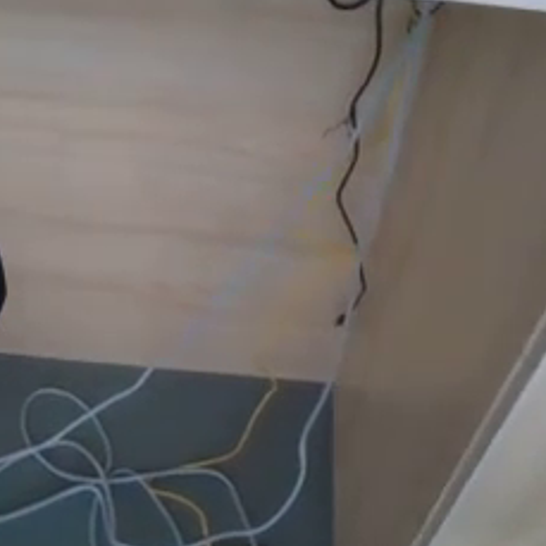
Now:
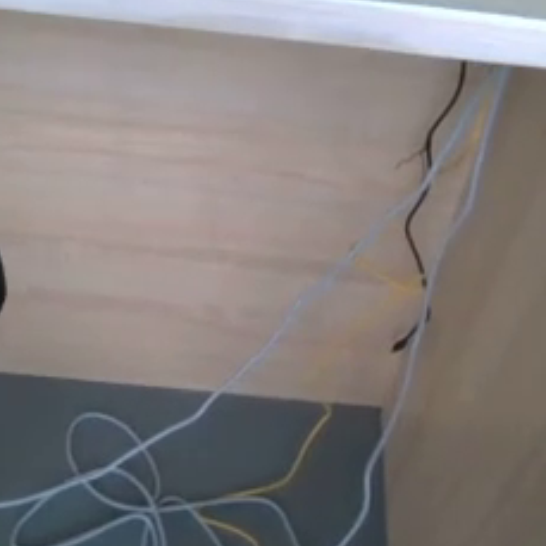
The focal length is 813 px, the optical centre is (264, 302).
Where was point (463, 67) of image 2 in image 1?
[379, 33]
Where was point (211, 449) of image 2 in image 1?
[162, 423]
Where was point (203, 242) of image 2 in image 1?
[146, 215]
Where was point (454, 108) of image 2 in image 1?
[374, 76]
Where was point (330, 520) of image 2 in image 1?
[271, 489]
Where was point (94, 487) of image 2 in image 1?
[45, 459]
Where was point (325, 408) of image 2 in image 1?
[271, 383]
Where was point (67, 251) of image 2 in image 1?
[15, 225]
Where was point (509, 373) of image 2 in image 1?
[420, 330]
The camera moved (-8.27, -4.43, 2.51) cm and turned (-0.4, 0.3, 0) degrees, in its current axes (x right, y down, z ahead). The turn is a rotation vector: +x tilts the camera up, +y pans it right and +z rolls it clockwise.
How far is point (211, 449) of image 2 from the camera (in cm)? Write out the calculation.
Match in image 1: (162, 423)
Lens distortion: small
With the camera's turn undone = (162, 423) rotated by (0.4, -0.3, 0) degrees = (158, 417)
Disparity in x = 158 - 211 = -53 px
Pixels from centre = 158 - 264 = -106 px
Depth = (focal length · move right - pixels from centre · move ahead) / disparity = (813 · (-8.27) - (-106) · 2.51) / (-53) = (-6723.51 - (-266.06)) / (-53) = -6457.45 / (-53) = 121.8 cm
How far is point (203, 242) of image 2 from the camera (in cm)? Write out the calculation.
Match in image 1: (146, 215)
Lens distortion: small
With the camera's turn undone = (146, 215) rotated by (0.4, -0.3, 0) degrees = (142, 209)
Disparity in x = 142 - 203 = -61 px
Pixels from centre = 142 - 264 = -122 px
Depth = (focal length · move right - pixels from centre · move ahead) / disparity = (813 · (-8.27) - (-122) · 2.51) / (-61) = (-6723.51 - (-306.22)) / (-61) = -6417.29 / (-61) = 105.2 cm
